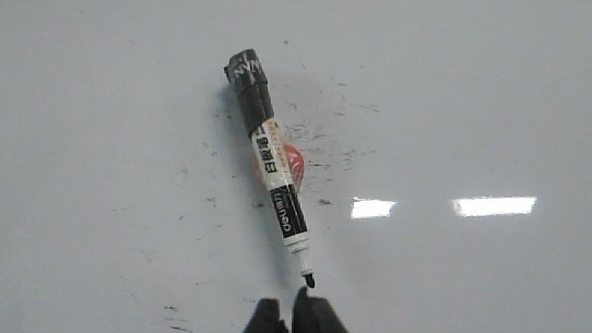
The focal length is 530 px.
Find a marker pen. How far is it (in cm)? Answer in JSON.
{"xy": [245, 72], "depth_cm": 29.9}
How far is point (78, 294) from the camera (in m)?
0.325
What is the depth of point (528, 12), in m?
0.323
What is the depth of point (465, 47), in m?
0.324
